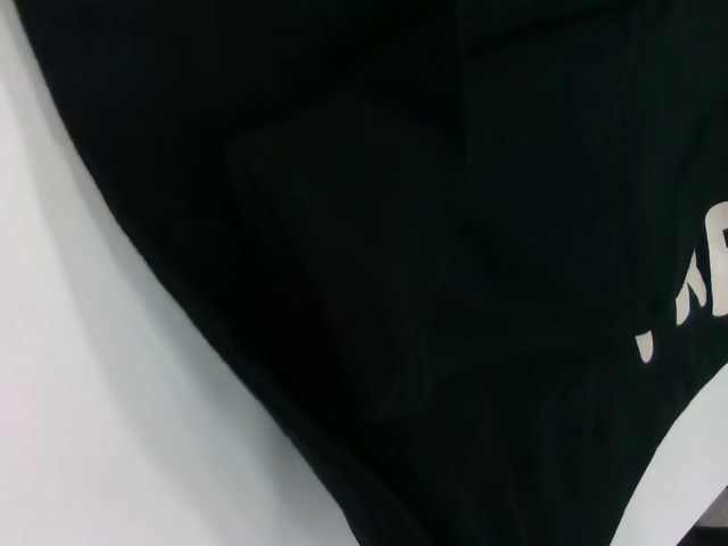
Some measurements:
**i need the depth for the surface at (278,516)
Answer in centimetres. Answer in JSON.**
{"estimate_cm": 17.9}

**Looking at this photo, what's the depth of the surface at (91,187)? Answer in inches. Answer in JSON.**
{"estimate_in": 5.8}

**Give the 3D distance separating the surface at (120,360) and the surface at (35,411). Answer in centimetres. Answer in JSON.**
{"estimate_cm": 1.9}

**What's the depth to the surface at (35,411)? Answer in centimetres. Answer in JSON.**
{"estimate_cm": 14.1}

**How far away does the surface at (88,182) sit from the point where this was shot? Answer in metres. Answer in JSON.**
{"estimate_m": 0.147}

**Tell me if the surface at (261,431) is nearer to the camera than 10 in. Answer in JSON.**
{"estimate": true}

